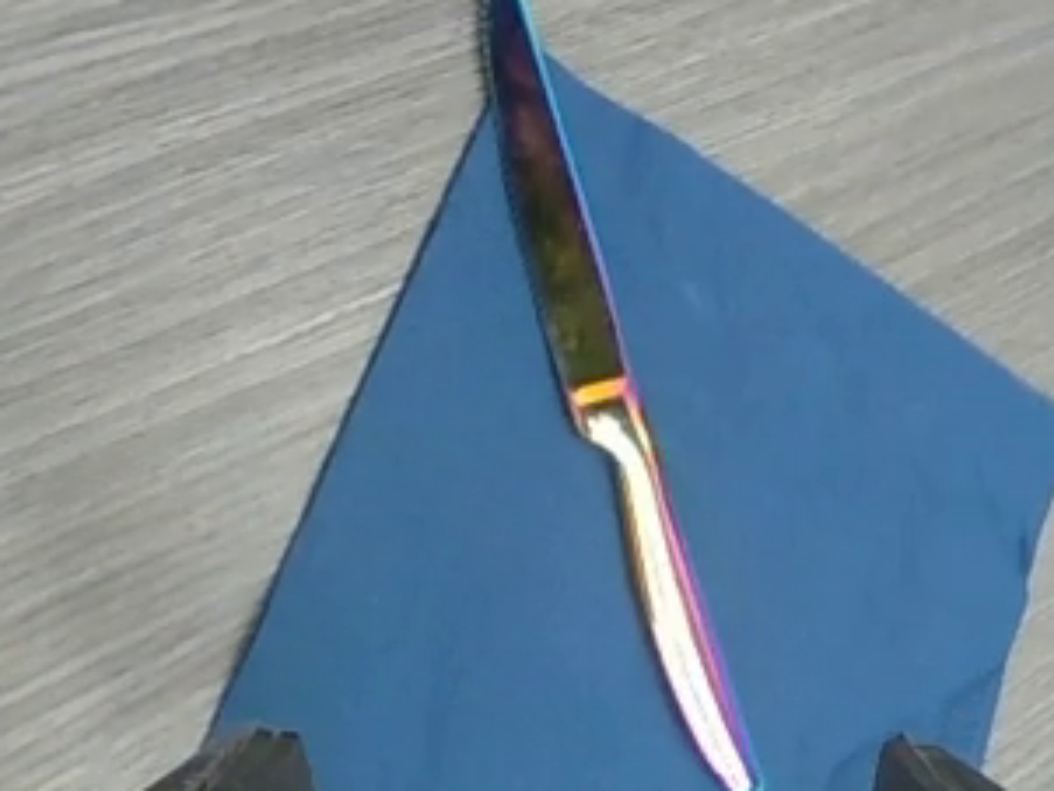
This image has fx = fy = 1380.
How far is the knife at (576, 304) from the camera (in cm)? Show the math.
Physical size: about 19.8 cm
Opposite edges: (486, 1), (718, 779)
Size in the image = sqrt((718 - 486)^2 + (779 - 1)^2) = 812 px
Depth = focal length * physical size / size in the image = 1380 * 19.8 / 812 = 33.7 cm
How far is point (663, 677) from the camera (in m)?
0.349
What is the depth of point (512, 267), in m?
0.329
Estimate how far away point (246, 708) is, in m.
0.303
